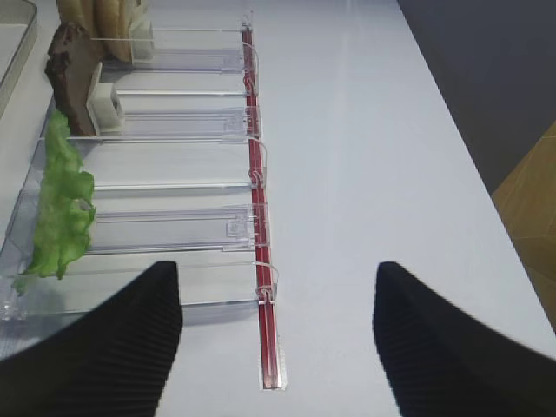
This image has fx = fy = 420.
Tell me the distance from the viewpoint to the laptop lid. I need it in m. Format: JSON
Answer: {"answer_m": null}
Is the gap between the camera and the red strip smaller than 0.71 metres? Format: JSON
Answer: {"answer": true}
At what distance from the camera does pixel column 447, row 316 appear in m? Format: JSON
Answer: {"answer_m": 0.087}
